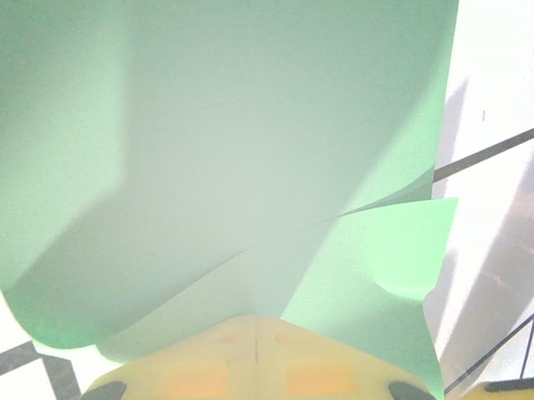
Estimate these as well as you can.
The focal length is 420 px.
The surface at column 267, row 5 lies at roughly 2.8 in from the camera.
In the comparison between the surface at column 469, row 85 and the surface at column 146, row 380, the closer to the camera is the surface at column 146, row 380.
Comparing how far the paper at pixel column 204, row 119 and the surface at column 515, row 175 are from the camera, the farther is the surface at column 515, row 175.
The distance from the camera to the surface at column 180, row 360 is 2.8 in.
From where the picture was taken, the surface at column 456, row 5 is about 4.0 in away.
